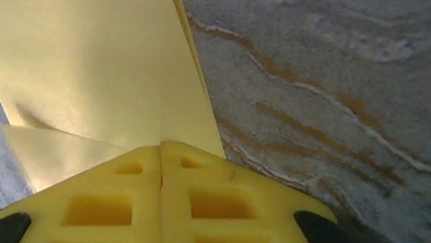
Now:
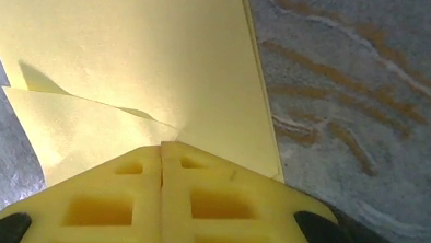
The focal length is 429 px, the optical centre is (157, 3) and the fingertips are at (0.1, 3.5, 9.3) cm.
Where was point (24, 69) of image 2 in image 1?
[20, 108]
